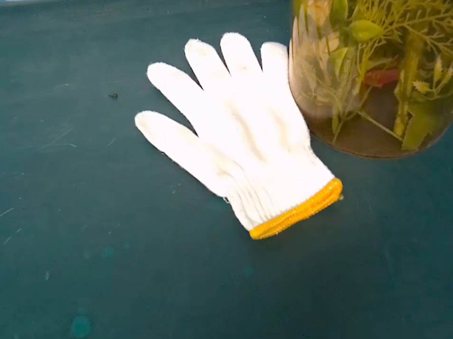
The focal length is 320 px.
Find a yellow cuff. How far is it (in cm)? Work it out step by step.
Location: (328, 195)
Opposite edges: (255, 239), (342, 185)
Apparent size = √((342 − 255)² + (239 − 185)²) = 102 px
Physical size ≈ 7.6 cm
Distance from the camera = focal length × physical size / apparent size = 320 × 7.6 / 102 = 23.8 cm
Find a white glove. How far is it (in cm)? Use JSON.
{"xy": [249, 156], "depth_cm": 26.2}
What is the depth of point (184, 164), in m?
0.263
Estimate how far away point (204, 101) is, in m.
0.296
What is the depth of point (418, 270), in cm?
21.9
